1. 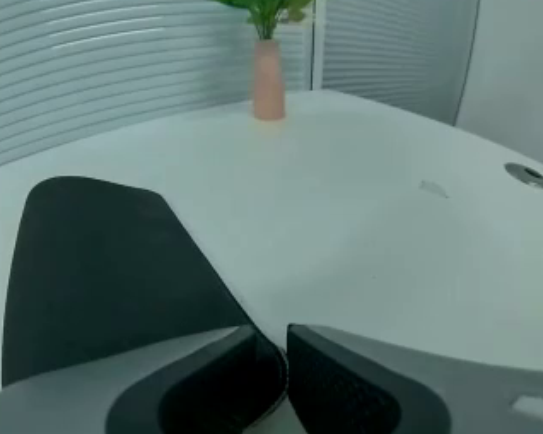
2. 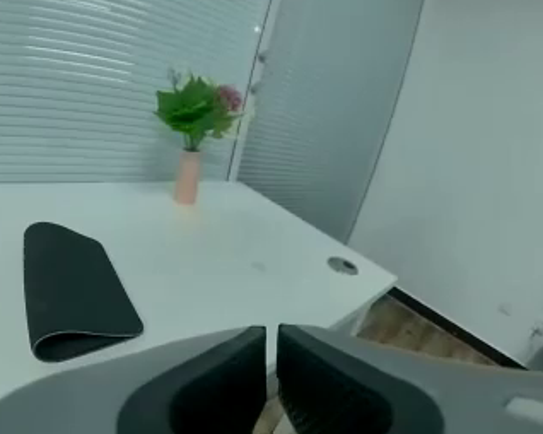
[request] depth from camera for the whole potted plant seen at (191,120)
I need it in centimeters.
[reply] 49.5
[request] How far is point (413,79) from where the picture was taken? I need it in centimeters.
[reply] 142.1
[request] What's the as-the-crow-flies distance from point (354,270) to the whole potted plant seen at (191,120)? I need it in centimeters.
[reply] 46.3
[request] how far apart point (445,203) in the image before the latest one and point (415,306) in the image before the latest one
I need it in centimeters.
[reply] 13.2
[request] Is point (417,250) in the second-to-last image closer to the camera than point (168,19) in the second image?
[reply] Yes.
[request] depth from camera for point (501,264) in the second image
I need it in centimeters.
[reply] 128.4
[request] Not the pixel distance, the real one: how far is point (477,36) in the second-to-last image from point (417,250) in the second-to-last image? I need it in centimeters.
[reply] 157.9
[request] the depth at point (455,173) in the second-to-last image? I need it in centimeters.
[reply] 27.2
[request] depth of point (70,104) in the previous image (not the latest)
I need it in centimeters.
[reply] 38.5
